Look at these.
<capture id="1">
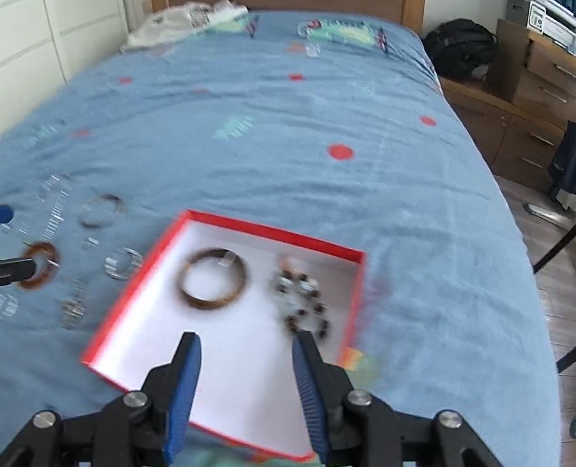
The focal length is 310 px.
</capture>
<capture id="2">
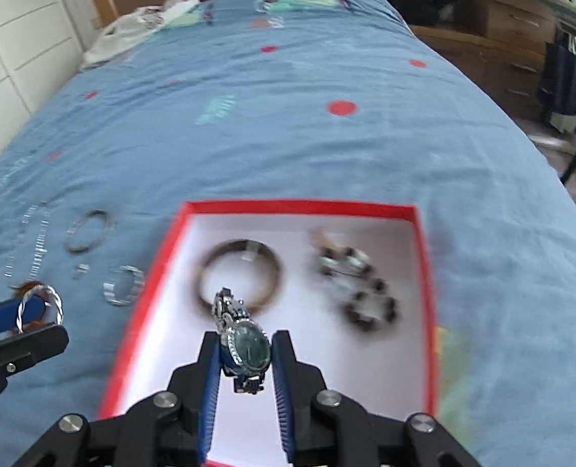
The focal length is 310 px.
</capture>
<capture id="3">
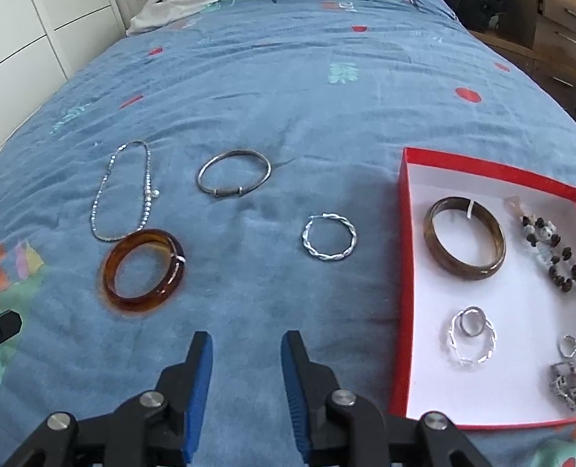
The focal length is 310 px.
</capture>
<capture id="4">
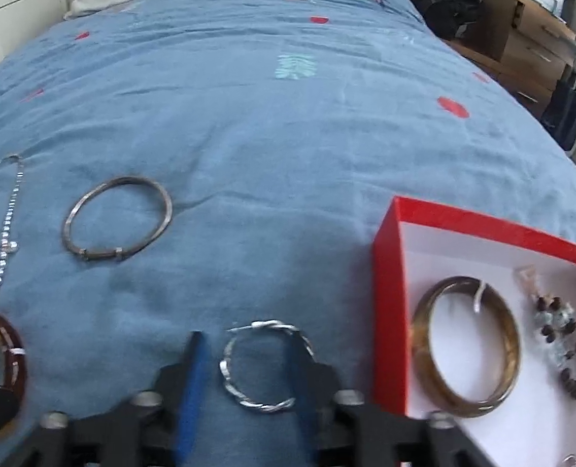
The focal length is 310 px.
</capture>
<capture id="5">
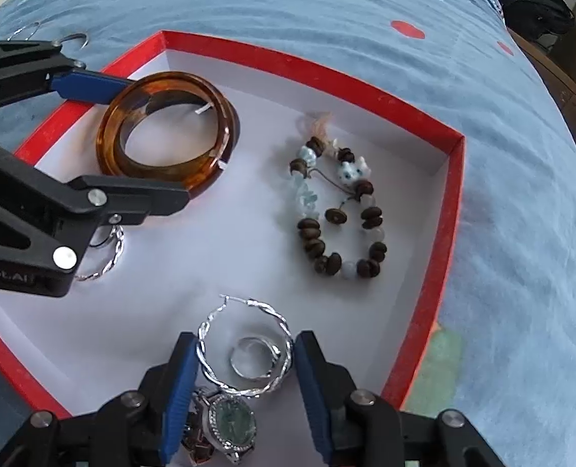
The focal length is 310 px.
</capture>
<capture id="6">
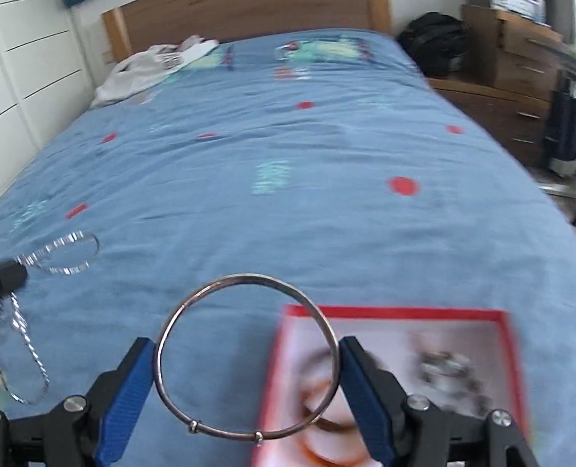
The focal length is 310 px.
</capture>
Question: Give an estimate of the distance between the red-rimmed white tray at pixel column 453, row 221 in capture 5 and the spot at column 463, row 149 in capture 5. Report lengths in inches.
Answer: 1.8

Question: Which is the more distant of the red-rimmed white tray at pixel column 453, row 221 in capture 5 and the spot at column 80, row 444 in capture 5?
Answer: red-rimmed white tray at pixel column 453, row 221 in capture 5

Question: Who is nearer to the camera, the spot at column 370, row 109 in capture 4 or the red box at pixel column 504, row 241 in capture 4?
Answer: red box at pixel column 504, row 241 in capture 4

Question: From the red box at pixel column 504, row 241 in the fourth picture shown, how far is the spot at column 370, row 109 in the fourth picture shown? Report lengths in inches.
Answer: 7.1

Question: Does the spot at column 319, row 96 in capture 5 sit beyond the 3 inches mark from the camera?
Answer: Yes.

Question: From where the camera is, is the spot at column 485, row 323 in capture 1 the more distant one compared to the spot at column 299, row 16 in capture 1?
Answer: No.

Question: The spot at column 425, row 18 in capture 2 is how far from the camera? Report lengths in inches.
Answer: 43.2

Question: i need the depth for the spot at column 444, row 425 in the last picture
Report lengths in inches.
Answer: 2.4

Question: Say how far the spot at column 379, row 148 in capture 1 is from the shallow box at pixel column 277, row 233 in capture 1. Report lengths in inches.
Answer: 11.9

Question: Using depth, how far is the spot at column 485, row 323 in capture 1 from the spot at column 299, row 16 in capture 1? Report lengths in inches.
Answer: 54.8

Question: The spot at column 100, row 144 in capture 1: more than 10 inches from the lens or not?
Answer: Yes.

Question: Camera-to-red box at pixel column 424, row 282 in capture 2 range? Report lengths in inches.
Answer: 8.0

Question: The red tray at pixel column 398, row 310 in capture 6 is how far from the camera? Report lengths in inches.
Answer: 9.4

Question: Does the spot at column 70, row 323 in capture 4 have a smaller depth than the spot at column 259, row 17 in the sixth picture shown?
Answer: Yes.

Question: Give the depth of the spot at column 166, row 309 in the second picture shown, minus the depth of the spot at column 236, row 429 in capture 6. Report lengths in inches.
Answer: 1.2

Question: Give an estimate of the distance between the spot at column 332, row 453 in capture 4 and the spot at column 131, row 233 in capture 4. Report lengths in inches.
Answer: 5.9

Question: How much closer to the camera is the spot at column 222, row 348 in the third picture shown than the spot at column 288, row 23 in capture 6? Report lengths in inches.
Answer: 45.1

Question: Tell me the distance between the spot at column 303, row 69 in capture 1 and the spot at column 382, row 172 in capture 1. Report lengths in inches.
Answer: 20.4

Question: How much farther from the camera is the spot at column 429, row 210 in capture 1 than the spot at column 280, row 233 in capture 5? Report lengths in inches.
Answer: 10.1

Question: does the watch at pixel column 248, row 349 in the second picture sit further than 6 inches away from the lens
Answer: No.

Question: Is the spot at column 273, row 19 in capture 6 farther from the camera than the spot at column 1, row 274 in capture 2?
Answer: Yes.

